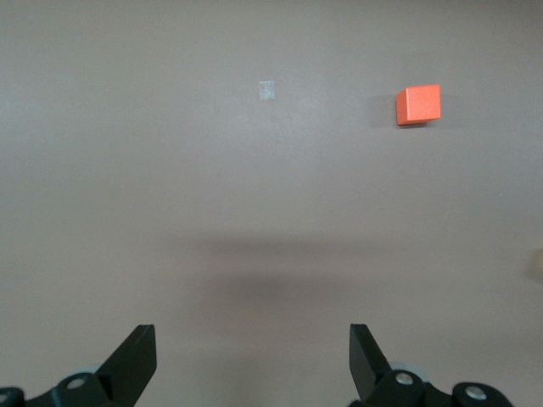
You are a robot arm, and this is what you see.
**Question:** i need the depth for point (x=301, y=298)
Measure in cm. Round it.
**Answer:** About 58 centimetres from the camera.

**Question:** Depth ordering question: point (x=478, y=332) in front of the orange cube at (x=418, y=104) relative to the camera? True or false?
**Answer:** False.

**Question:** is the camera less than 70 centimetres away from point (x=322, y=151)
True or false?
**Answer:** True.

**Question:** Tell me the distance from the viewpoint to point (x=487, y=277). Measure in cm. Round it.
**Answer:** Maybe 56 centimetres.

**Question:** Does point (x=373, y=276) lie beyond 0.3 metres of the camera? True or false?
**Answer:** True.

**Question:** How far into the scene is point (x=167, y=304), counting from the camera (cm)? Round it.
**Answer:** 59 centimetres or so.

